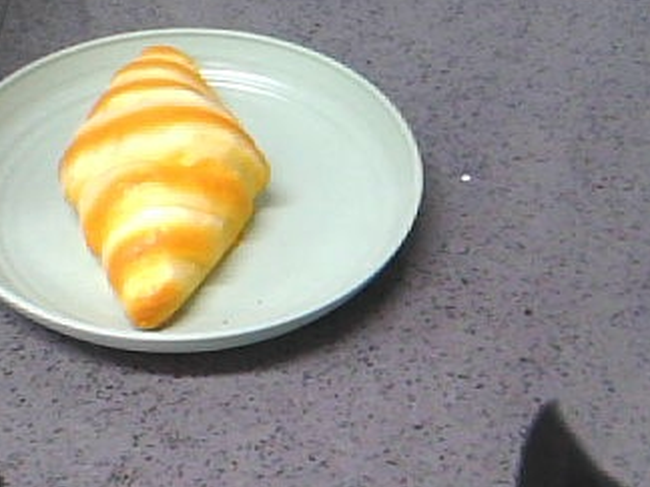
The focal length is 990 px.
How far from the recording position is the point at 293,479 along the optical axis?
32.9cm

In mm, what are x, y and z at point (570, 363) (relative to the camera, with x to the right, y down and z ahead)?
(90, 44, 374)

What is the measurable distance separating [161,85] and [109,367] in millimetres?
120

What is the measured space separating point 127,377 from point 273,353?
2.16 inches

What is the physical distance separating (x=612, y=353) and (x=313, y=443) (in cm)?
12.0

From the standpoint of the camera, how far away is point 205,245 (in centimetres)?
36.9

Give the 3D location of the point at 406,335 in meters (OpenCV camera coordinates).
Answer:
(0.031, 0.035, 0.378)

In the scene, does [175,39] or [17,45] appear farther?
[17,45]

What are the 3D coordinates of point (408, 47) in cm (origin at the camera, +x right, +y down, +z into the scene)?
(4.3, -10.2, 52.3)

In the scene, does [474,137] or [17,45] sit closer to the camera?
[474,137]

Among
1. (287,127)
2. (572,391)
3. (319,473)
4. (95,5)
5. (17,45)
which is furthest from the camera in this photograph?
(95,5)

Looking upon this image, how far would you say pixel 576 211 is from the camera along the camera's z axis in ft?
1.43

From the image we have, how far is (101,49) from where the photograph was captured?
45.8 centimetres

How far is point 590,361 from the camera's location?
375 mm

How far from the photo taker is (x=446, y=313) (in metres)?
0.39

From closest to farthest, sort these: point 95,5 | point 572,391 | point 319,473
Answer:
point 319,473, point 572,391, point 95,5

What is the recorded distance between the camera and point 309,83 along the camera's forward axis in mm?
461

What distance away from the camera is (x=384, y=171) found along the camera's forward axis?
42.4 cm

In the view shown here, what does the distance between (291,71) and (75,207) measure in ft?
0.44

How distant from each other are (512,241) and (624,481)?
0.12 m

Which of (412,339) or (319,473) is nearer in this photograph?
(319,473)

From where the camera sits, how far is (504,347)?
37.7cm

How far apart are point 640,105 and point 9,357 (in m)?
0.32
